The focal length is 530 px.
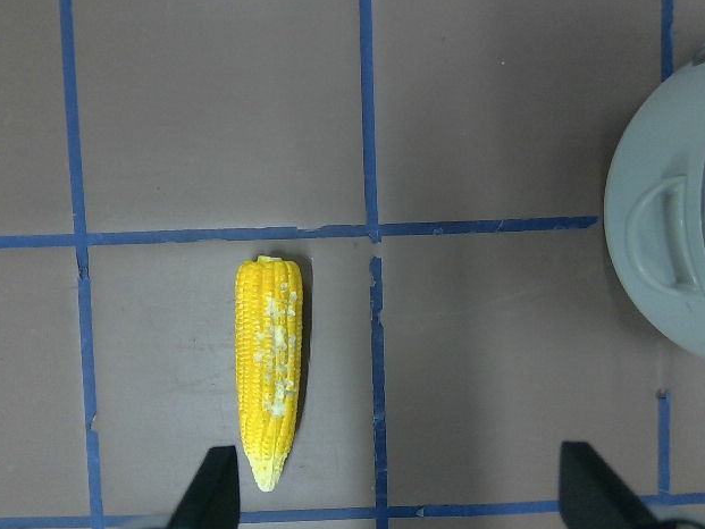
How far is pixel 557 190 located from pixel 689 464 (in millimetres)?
258

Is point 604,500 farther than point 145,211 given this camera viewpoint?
No

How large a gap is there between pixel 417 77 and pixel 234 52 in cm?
14.7

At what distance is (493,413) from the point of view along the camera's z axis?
0.44 m

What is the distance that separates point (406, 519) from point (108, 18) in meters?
0.47

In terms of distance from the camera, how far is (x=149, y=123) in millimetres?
423

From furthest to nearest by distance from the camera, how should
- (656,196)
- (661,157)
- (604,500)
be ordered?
1. (661,157)
2. (656,196)
3. (604,500)

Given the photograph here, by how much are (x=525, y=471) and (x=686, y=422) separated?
141 millimetres

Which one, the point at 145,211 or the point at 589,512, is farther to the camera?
the point at 145,211

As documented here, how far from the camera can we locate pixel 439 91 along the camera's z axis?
0.42m

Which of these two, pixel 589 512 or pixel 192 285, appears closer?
pixel 589 512

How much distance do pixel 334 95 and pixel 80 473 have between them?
37.6 centimetres

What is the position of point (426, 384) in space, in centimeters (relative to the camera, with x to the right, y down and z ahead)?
(6.1, 9.9, 43.6)

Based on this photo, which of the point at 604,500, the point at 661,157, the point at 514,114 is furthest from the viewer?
the point at 514,114

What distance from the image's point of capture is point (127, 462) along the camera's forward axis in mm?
438

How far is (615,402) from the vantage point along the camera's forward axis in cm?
43.7

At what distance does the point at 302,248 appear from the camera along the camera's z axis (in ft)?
1.41

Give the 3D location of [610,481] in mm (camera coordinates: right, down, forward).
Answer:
(60, 51, 122)

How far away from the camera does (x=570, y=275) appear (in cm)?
43.2

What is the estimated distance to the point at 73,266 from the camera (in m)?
0.43

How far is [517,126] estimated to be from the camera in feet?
1.40

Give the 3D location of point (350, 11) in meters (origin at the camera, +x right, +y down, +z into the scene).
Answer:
(-0.002, -0.201, 0.419)

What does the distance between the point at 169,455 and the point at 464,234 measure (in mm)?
306
